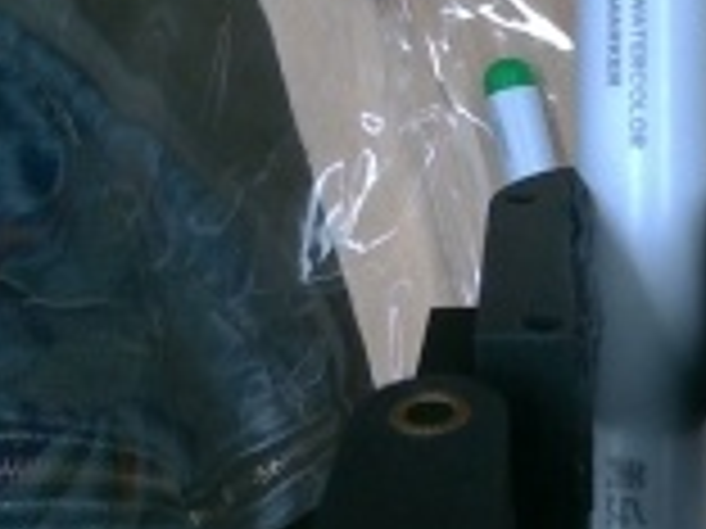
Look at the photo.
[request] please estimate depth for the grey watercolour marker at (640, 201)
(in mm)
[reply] 102
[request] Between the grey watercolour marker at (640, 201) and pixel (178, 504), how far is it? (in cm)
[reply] 22.1
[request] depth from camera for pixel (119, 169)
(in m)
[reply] 0.356
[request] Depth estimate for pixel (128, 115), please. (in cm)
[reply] 36.5
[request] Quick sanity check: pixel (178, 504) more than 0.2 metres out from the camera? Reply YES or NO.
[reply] YES.
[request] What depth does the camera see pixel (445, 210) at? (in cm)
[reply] 27.6
